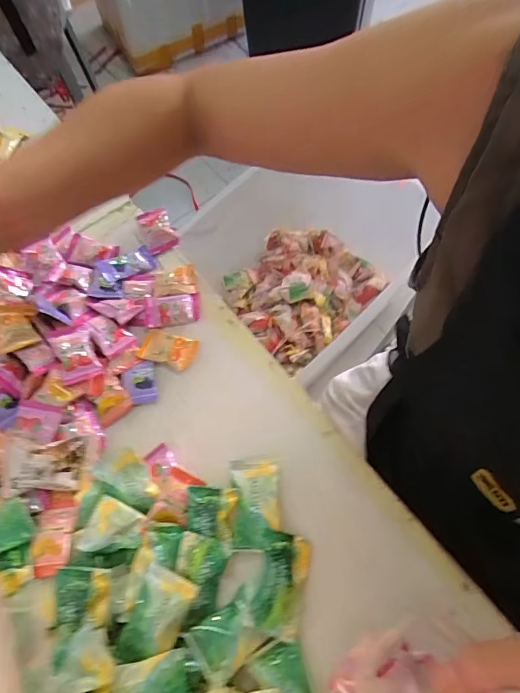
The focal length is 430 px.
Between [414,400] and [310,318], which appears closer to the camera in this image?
[414,400]

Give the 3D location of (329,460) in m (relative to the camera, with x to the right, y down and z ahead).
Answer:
(0.059, 0.098, 0.375)

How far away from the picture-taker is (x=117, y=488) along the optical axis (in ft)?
1.123

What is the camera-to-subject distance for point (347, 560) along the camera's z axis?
0.348 metres

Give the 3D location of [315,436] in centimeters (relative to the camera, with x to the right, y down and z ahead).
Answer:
(4.8, 7.9, 38.2)

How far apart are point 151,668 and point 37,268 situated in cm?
38.1

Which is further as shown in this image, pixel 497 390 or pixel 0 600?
pixel 497 390

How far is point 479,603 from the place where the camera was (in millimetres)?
330

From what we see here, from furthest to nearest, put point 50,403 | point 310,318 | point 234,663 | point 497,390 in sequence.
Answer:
point 310,318
point 497,390
point 50,403
point 234,663

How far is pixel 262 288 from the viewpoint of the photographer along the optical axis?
1.182 metres

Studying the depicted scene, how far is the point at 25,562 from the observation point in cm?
31.9

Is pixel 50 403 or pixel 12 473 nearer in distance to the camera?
pixel 12 473

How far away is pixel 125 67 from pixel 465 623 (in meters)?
2.281

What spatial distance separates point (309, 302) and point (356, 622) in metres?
0.893

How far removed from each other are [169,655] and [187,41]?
2082mm

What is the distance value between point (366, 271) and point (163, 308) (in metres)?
0.905

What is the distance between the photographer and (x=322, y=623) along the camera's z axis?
325mm

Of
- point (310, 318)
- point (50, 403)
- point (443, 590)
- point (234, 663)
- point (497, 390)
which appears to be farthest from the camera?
point (310, 318)

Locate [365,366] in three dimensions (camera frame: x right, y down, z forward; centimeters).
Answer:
(14.8, 2.7, 62.0)

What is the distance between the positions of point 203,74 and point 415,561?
406 millimetres

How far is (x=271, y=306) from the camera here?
1147 millimetres

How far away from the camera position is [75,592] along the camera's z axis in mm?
302

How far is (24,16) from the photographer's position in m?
1.176
